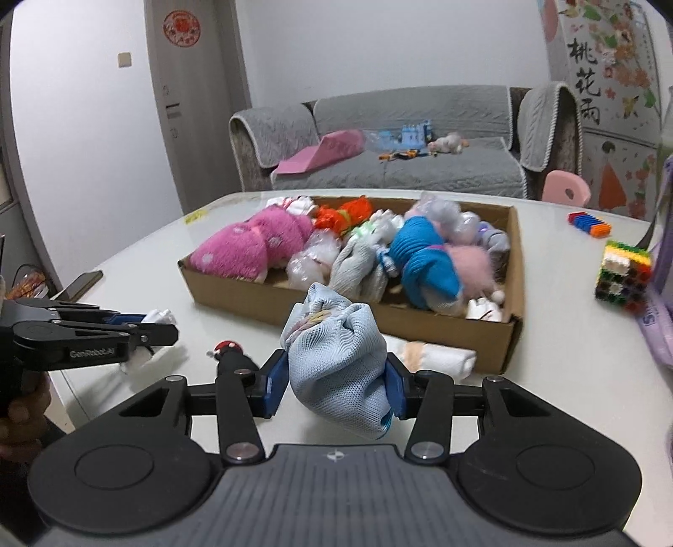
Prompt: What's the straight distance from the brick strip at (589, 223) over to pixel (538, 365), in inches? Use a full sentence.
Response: The brick strip at (589, 223) and pixel (538, 365) are 12.1 inches apart.

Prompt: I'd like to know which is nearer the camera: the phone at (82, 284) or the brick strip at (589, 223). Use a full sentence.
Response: Weighing the phone at (82, 284) against the brick strip at (589, 223) for camera distance, the nearer is the brick strip.

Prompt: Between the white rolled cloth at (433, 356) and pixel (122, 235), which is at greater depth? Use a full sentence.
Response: Out of the white rolled cloth at (433, 356) and pixel (122, 235), the one further from the camera is pixel (122, 235).

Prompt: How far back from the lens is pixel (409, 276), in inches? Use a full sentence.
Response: Pixel (409, 276) is at a depth of 9.0 inches.

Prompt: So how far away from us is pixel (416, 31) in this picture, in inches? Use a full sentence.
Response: Relative to the camera, pixel (416, 31) sits at a depth of 51.3 inches.

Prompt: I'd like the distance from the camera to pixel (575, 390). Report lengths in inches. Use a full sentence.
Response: The camera is separated from pixel (575, 390) by 6.2 inches.

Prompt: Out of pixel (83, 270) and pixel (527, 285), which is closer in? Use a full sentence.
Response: From the camera's viewpoint, the closer of pixel (83, 270) and pixel (527, 285) is pixel (527, 285).

